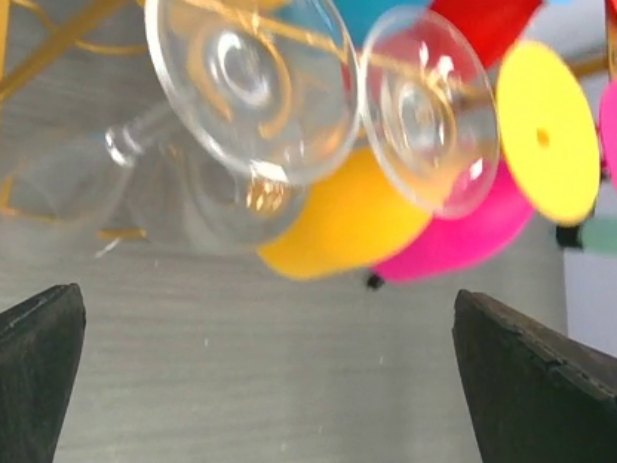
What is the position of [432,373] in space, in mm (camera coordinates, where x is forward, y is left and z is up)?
(712, -135, -155)

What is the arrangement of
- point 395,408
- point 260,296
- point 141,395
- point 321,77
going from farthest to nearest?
1. point 395,408
2. point 260,296
3. point 141,395
4. point 321,77

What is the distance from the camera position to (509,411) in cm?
11.6

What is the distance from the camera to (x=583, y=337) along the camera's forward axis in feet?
3.018

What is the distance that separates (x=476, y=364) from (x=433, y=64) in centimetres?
12.2

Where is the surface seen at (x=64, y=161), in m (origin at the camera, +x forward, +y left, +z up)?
(0.234, 0.091, 0.026)

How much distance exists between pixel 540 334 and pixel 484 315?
0.061 feet

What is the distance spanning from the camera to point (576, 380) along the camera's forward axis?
0.301 ft

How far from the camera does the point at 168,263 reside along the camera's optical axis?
1.693 feet

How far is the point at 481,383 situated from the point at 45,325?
3.43 inches

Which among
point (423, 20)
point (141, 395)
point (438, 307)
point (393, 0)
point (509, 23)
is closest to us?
point (423, 20)

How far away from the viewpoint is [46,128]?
1.529ft

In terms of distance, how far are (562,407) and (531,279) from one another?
81.8 centimetres

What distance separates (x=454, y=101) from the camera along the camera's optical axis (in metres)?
0.225

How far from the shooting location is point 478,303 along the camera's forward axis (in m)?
0.133

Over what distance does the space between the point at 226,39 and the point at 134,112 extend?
37.2 cm

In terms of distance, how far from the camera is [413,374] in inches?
27.20

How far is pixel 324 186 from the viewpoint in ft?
1.054

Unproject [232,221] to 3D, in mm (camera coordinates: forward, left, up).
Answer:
(286, 34, 4)

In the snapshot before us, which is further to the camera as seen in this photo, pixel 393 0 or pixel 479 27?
pixel 479 27

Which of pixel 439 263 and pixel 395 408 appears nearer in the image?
pixel 439 263

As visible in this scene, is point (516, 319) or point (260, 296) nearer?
point (516, 319)

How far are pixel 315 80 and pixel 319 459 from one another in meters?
0.484
